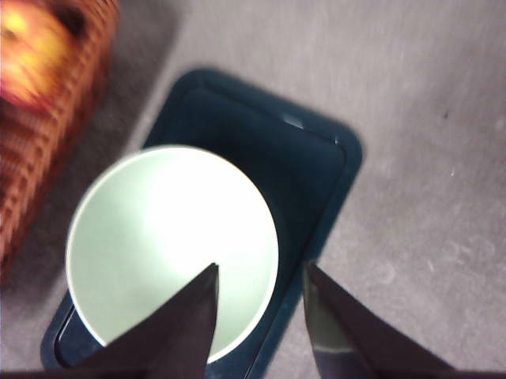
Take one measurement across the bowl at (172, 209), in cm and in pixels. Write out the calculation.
Physical span ≈ 12.6 cm
Opposite edges: (69, 233), (277, 266)
Span in pixels = sqrt((277 - 69)^2 + (266 - 233)^2) = 211 px
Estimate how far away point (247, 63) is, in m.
0.289
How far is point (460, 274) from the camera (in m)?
0.252
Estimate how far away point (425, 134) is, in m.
0.266
